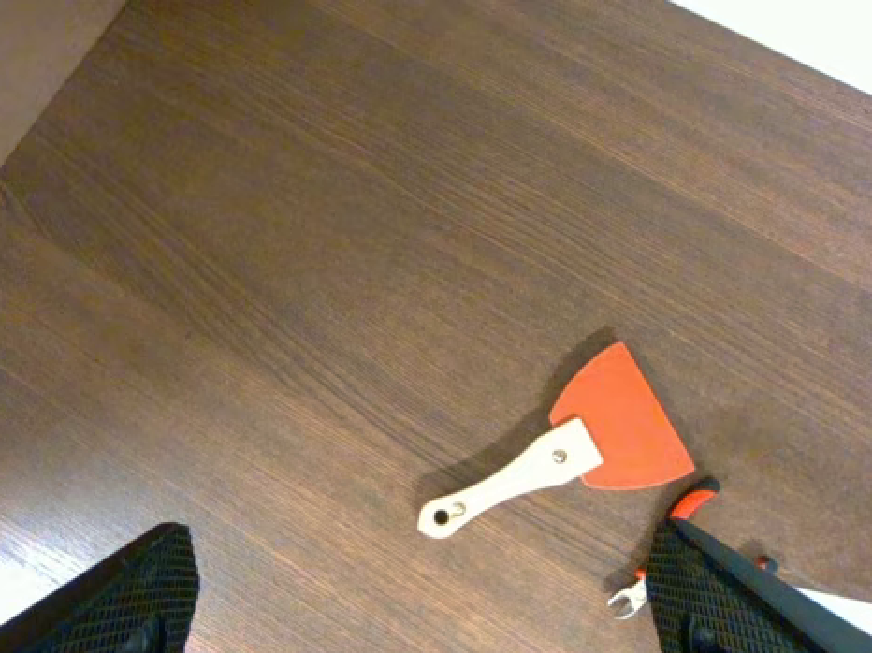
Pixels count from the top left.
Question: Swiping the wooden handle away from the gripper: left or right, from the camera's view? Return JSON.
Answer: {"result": "right"}

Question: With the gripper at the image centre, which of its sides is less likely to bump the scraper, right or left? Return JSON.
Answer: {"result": "left"}

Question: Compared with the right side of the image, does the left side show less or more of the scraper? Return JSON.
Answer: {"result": "less"}

